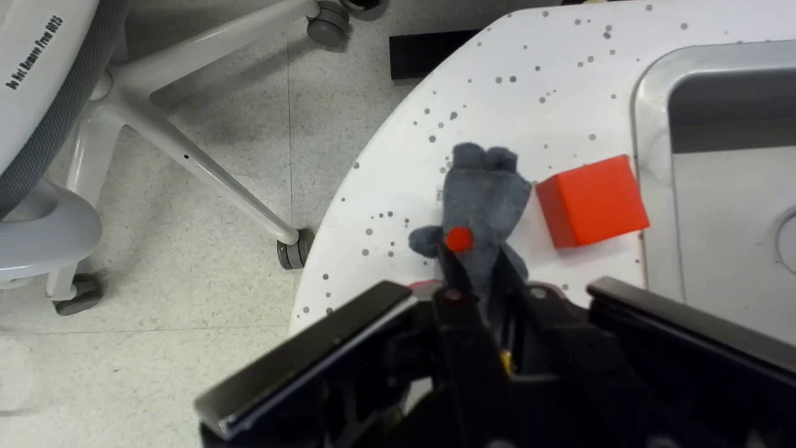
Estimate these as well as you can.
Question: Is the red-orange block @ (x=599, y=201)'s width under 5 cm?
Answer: Yes.

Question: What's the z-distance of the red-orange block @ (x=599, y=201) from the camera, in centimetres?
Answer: 17.1

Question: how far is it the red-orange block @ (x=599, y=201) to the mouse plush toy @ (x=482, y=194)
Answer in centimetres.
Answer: 4.6

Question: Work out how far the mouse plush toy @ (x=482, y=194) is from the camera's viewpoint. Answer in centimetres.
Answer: 16.2

